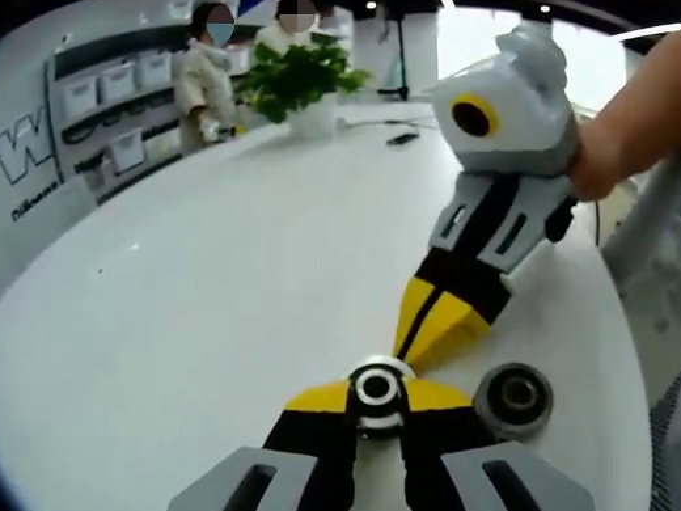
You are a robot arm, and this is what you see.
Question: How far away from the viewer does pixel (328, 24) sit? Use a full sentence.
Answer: Measured from the camera, pixel (328, 24) is 304.7 cm away.

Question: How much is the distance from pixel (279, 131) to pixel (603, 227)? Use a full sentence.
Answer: Pixel (279, 131) and pixel (603, 227) are 107.4 cm apart.

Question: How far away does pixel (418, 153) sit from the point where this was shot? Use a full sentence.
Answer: From where the picture was taken, pixel (418, 153) is about 50.0 cm away.

